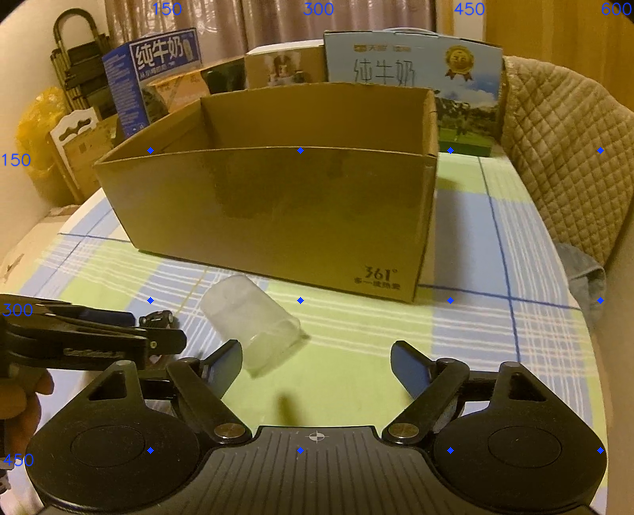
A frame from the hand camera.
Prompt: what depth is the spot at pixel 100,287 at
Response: 28.8 centimeters

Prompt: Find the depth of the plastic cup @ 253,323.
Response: 20.7 centimeters

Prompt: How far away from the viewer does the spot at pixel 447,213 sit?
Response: 31.4 centimeters

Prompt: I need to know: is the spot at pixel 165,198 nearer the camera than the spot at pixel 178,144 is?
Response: Yes

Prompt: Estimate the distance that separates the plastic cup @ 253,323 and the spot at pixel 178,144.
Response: 30.0 centimeters

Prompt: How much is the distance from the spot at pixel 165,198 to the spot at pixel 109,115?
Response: 178.9 centimeters

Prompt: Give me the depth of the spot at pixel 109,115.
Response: 128.3 centimeters

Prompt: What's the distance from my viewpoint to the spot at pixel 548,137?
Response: 39.4 centimeters

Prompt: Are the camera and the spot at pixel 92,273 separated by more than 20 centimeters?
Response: Yes

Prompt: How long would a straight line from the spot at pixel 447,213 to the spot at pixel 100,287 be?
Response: 42.0 centimeters

